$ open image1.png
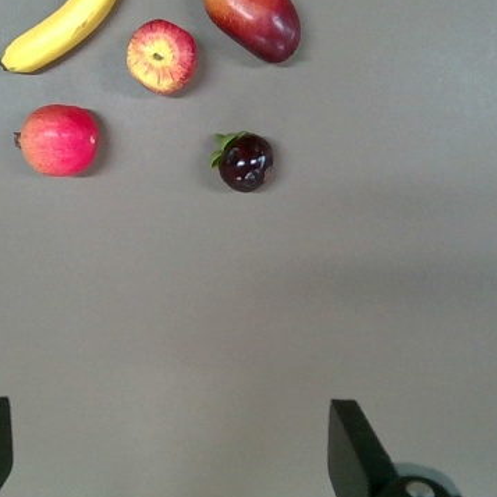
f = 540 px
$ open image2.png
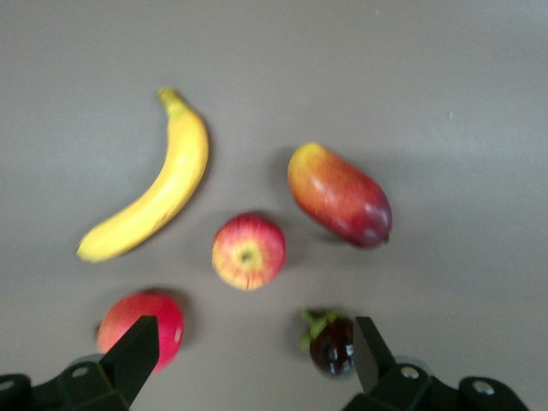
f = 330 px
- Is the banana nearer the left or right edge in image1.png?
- left
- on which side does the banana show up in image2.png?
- left
